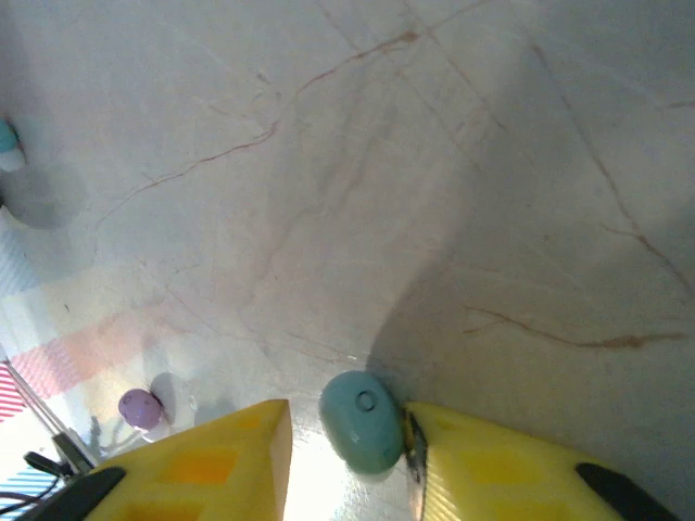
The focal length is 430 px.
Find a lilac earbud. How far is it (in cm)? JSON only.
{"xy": [141, 409], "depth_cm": 19.4}
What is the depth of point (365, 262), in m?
0.085
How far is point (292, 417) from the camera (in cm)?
12.5
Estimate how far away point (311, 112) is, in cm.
8.1
